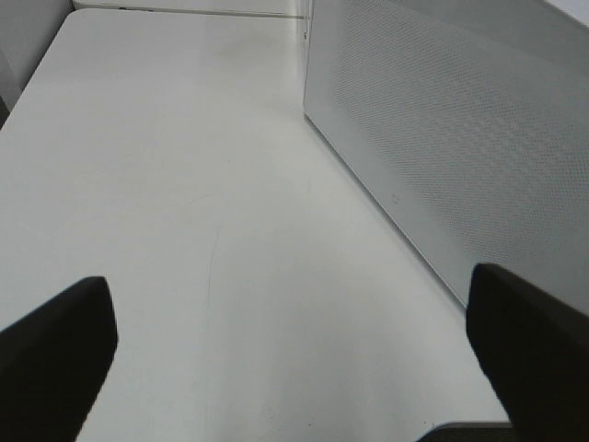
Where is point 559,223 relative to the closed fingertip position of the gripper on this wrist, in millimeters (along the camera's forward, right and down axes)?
(155, 160, -18)

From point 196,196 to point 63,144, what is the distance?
16.7cm

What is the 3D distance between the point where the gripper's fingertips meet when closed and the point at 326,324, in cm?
26.2

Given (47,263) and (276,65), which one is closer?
(47,263)

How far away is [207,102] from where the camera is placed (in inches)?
21.98

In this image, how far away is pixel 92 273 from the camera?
39.1 cm

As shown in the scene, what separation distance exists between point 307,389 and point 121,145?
326mm

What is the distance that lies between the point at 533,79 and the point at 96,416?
0.354 m

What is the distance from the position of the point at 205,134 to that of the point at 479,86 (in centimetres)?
31.2

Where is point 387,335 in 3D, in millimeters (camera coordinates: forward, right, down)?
(369, 77, 109)

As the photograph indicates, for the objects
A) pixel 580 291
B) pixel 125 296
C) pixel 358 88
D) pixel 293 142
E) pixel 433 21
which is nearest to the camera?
pixel 580 291

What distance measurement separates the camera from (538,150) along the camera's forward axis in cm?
27.3

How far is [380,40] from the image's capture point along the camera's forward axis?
378 millimetres

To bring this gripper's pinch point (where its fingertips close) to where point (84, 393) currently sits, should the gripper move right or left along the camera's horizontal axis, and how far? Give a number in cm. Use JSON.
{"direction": "left", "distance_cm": 4.8}

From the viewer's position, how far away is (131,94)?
563mm

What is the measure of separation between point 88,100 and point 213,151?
177 millimetres

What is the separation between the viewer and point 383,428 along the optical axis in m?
0.323

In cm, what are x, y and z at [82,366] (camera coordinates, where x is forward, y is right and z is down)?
(10.4, -4.8, 3.8)

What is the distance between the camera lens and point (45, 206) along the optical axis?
0.438 meters

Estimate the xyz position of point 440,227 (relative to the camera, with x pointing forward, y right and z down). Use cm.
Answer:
(38.4, 12.4, 2.3)

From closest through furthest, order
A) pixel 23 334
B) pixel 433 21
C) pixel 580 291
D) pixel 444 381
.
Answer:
pixel 23 334, pixel 580 291, pixel 433 21, pixel 444 381

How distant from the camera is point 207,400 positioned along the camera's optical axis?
32.9cm

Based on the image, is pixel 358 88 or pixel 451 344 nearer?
pixel 451 344

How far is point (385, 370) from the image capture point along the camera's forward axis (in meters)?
0.350

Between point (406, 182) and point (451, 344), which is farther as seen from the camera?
point (406, 182)

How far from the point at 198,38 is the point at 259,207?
0.331 m

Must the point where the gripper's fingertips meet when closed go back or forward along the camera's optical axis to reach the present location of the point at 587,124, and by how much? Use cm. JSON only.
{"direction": "forward", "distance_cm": 12.1}
